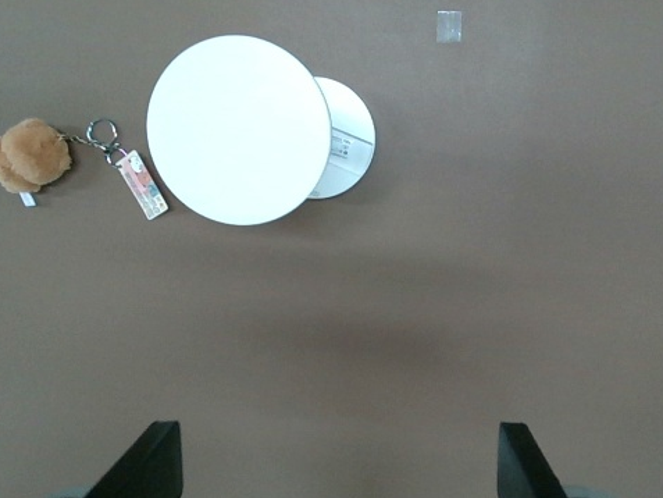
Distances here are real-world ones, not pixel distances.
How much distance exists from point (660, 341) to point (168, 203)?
0.558 metres

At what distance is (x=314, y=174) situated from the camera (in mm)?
343

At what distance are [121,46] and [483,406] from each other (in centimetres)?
54.5

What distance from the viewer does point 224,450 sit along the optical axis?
64.2 cm

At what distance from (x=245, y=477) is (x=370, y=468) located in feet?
0.483

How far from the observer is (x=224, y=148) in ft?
1.131

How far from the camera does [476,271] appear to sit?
0.572m

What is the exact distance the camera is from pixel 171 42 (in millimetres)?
549

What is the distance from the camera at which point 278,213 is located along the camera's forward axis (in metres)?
0.351

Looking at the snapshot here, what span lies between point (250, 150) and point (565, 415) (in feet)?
1.567

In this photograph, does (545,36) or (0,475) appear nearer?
(545,36)

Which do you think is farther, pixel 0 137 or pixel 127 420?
pixel 127 420

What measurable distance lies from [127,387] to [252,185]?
1.287 ft

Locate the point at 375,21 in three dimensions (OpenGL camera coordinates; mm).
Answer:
(44, 227, -527)

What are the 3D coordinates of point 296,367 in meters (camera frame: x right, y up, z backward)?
(-0.038, -0.133, -0.613)

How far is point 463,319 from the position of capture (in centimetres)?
58.4

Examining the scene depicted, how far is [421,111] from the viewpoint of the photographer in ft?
1.778

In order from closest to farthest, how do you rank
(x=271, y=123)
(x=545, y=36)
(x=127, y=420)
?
(x=271, y=123) → (x=545, y=36) → (x=127, y=420)

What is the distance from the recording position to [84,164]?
58.3 centimetres

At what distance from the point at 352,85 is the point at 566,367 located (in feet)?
1.269

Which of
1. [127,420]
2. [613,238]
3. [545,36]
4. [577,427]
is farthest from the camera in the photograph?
[127,420]

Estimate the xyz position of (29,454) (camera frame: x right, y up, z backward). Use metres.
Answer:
(-0.351, -0.239, -0.664)

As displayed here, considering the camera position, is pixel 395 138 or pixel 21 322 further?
pixel 21 322
